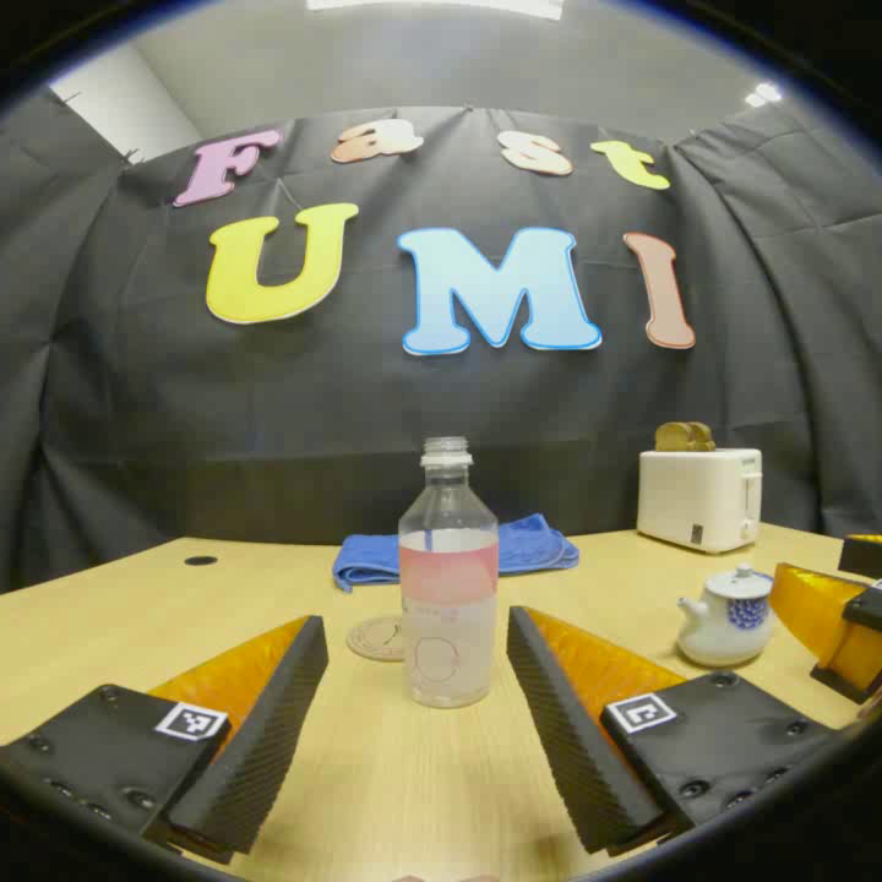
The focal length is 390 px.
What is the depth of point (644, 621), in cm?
29.5
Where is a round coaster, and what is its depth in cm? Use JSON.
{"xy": [371, 638], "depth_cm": 33.4}
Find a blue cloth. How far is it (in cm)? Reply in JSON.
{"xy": [534, 549], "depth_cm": 54.1}
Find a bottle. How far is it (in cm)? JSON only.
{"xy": [447, 531], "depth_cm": 21.5}
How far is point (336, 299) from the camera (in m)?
0.71
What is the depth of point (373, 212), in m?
0.71
